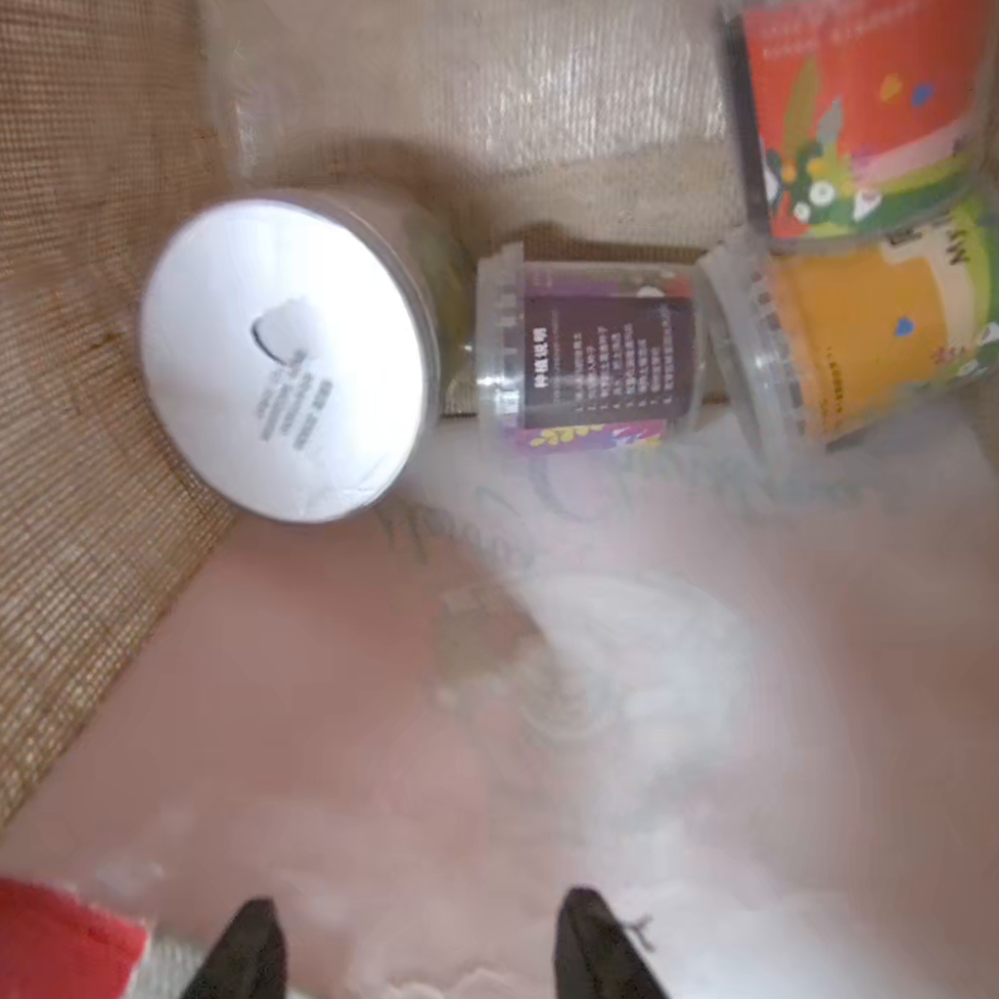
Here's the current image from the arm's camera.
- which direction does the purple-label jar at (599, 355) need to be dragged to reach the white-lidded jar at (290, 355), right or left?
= left
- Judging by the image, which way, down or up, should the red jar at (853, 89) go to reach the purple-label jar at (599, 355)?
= down
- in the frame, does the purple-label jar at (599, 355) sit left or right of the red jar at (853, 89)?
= left
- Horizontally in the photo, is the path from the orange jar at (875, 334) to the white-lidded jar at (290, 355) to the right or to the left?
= left
